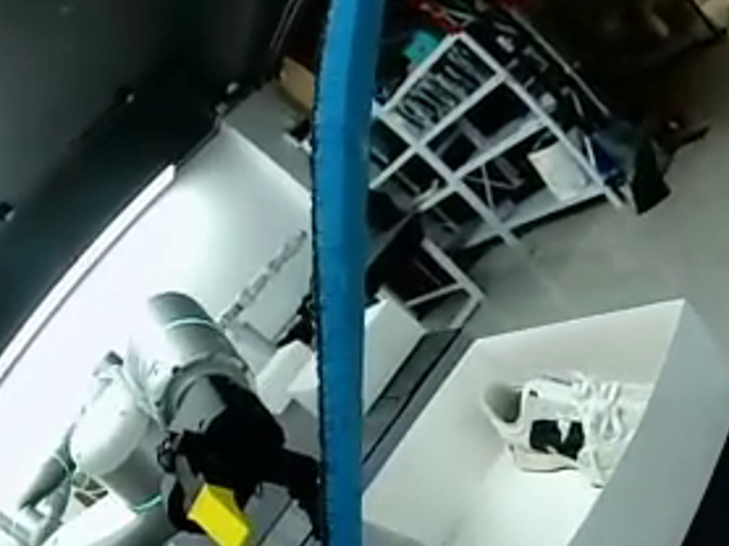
[request] Which object has the greater depth, the surface at (153,492) or the surface at (664,119)?
[reply] The surface at (664,119)
[request] From the camera's point of view, is the surface at (197,137) or the surface at (38,363) farther away?
[reply] The surface at (197,137)
[request] How far does the camera sit from the surface at (87,14)?
[reply] 3.10 m
[request] how far away is the surface at (211,51) from the surface at (664,119)
[reply] 3.65 m
[request] What distance is the surface at (664,208) from the camera at?
[reply] 2.67 m
[request] Please tell me the depth of the surface at (211,51) as seen from the camera.
[reply] 4.55 m
[request] how far is it the surface at (153,492) to the surface at (87,14)
[reply] 3.67 m
[request] Can you measure the surface at (197,137) to the surface at (38,363)?
[reply] 2.43 m
